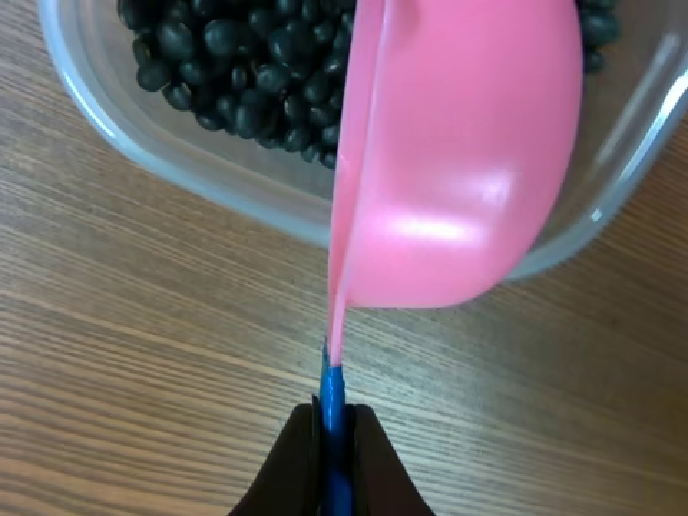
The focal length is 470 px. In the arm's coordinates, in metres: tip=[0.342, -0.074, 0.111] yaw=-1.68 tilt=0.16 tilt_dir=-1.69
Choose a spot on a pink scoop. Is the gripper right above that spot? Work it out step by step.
Pink scoop: at (462, 102)
Spot straight below the gripper: (293, 220)
Offset right in the image ≈ 0.023 m
Offset up in the image ≈ 0.062 m
Image right, in the arm's axes = (cos(yaw), sin(yaw)) = (cos(-1.68), sin(-1.68)) = (-0.109, -0.994)
Image up, in the arm's axes = (-sin(yaw), cos(yaw)) = (0.994, -0.109)
Move = offset right · image right + offset up · image up = 0.023 · (-0.109, -0.994) + 0.062 · (0.994, -0.109) = (0.059, -0.030) m
New position = tip + move = (0.342, -0.074) + (0.059, -0.030) = (0.401, -0.104) m
Length of the move = √(0.059² + (-0.030)²) = 0.066 m
Lined up (within 0.02 m)? 0.066 ≥ 0.02, so no
